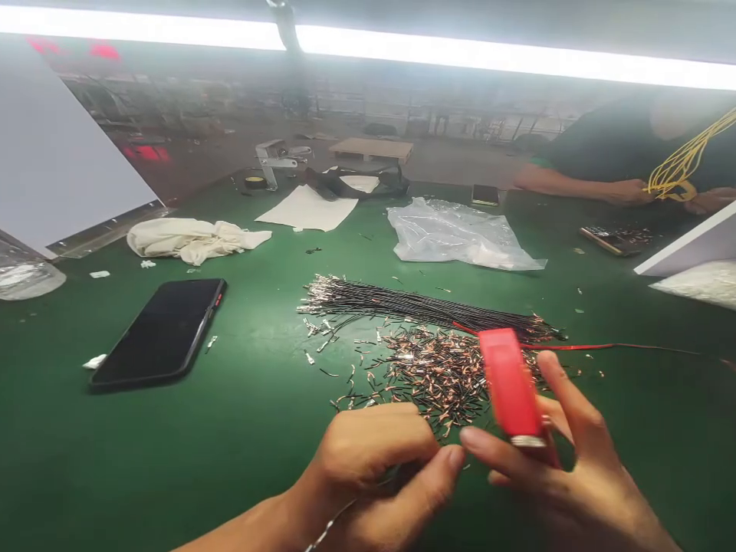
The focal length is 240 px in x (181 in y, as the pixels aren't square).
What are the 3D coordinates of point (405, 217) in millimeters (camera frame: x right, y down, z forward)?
(73, -149, 459)

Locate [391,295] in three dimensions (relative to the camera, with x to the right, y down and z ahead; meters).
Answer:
(0.035, 0.037, 0.343)

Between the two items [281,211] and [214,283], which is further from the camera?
[281,211]

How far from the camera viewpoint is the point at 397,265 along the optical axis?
41.7 cm

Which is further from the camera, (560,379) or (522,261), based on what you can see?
(522,261)

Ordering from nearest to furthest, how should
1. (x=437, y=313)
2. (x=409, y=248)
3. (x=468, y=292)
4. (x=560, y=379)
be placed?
(x=560, y=379)
(x=437, y=313)
(x=468, y=292)
(x=409, y=248)

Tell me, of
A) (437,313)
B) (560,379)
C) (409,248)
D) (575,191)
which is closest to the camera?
(560,379)

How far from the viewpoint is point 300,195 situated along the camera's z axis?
0.644m

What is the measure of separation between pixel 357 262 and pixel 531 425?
0.363m

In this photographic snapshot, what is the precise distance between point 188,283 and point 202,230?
0.135 metres

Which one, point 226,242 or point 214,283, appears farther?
point 226,242

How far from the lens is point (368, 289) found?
0.352 metres

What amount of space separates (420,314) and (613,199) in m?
0.739

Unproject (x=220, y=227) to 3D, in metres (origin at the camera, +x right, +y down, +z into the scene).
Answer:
(-0.250, -0.112, 0.448)

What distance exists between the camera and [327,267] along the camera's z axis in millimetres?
411

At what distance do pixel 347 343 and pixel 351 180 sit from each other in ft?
2.045

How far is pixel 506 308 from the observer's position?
331 mm

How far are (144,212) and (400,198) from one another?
559 mm

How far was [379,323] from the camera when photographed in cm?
31.8

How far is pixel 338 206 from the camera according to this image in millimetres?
585

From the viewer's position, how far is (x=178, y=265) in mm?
422

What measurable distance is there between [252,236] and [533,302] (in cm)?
50.0

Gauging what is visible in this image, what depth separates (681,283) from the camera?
13.50 inches
